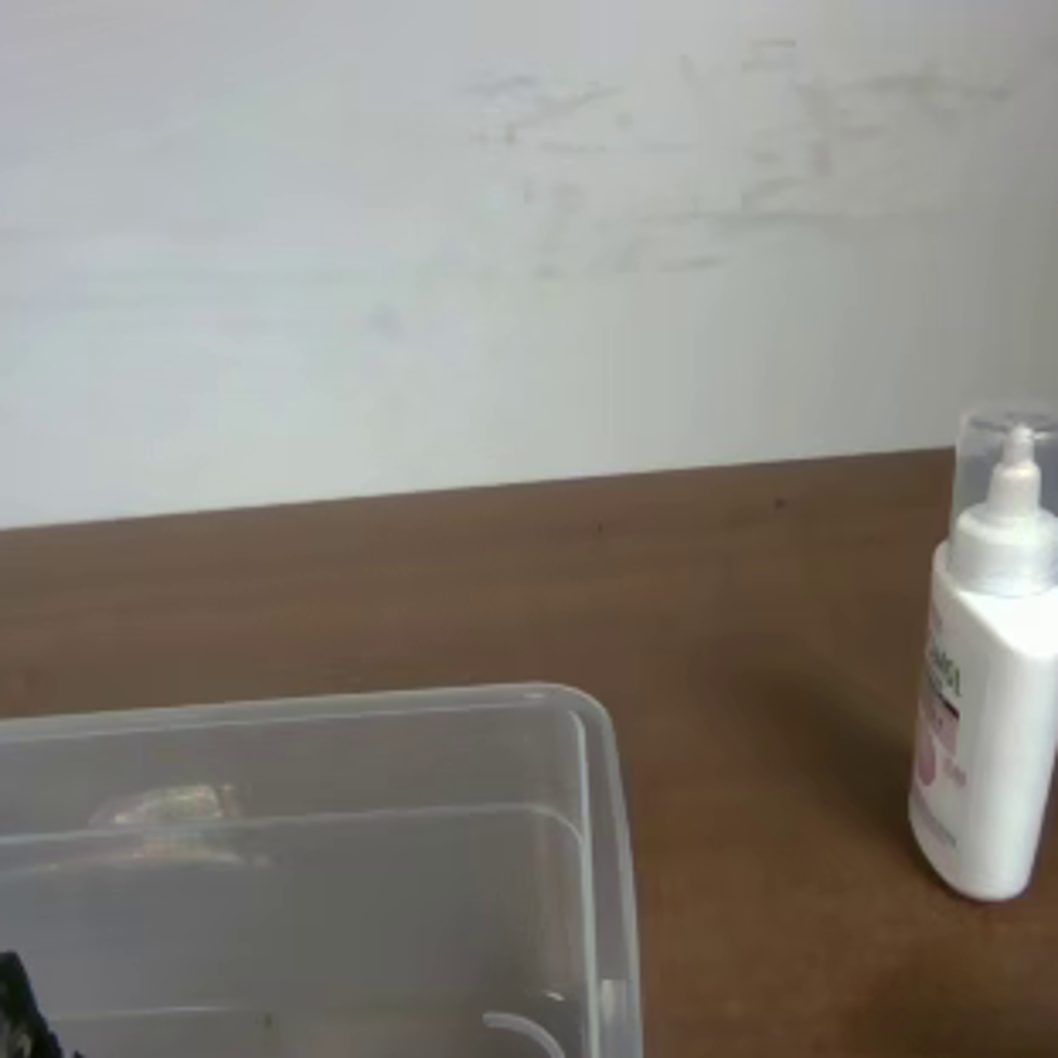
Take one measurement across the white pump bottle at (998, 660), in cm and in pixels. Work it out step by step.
Physical size ≈ 13.7 cm
Endpoints: (975, 895), (1022, 425)
Size in the image = √((1022 - 975)² + (895 - 425)²) = 472 px
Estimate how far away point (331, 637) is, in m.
0.494
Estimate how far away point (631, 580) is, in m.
0.518
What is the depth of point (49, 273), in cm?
56.4
